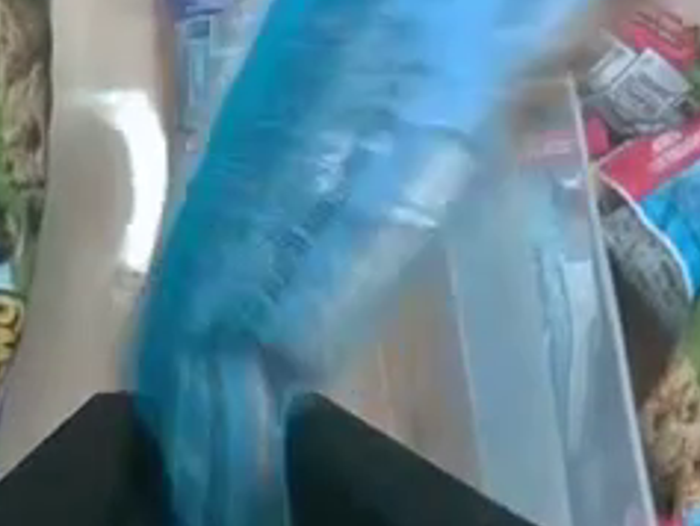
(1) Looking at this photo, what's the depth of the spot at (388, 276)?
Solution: approximately 10.6 centimetres
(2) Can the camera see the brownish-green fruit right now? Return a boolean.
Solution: false
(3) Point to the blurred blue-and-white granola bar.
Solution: (352, 172)
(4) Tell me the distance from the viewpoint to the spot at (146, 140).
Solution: approximately 22.8 centimetres
